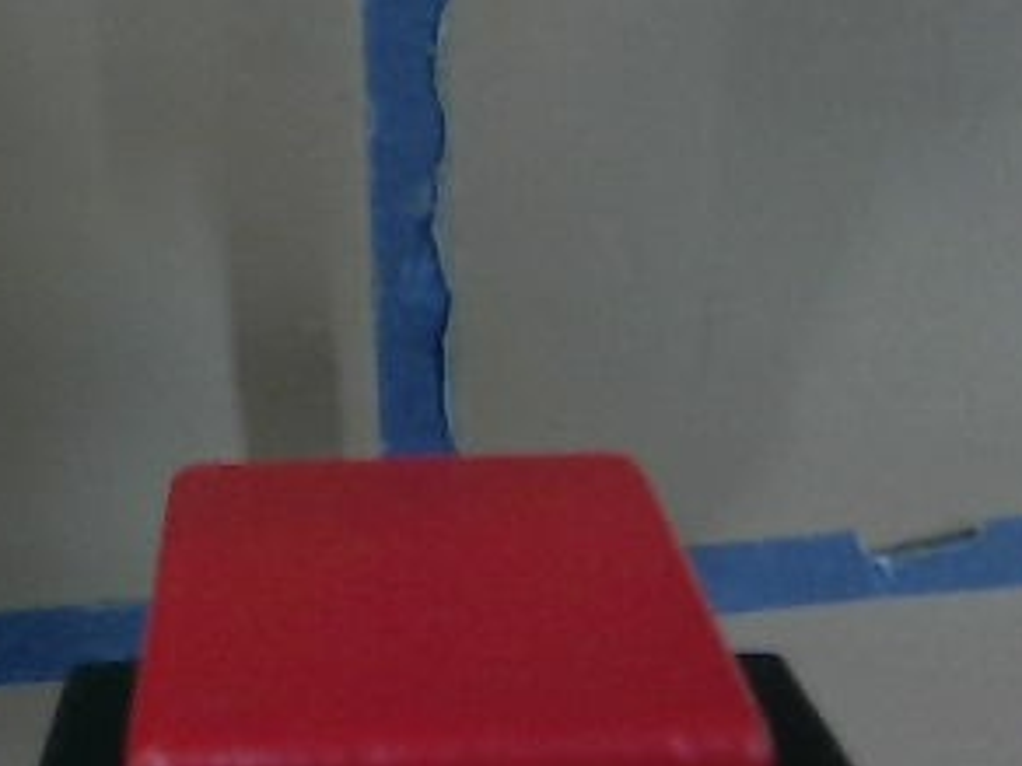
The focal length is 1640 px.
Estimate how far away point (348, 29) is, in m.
0.191
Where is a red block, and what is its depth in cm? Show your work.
Pixel: (453, 743)
Edges: (134, 727), (761, 727)
Span in the image = 761 − 134 = 627 px
True span ≈ 4.8 cm
Depth = focal length × true span / span in the image = 1640 × 4.8 / 627 = 12.6 cm
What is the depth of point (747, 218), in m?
0.201
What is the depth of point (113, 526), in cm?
20.7
